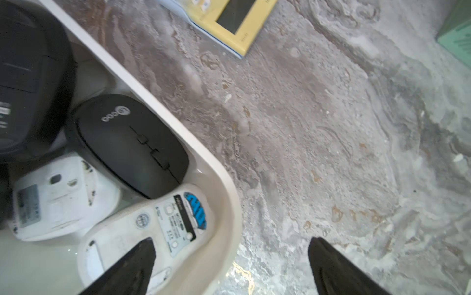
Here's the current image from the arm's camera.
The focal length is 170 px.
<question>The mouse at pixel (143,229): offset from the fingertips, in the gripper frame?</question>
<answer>71 millimetres to the left / 25 millimetres down / 30 millimetres forward</answer>
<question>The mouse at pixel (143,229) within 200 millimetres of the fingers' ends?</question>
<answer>Yes</answer>
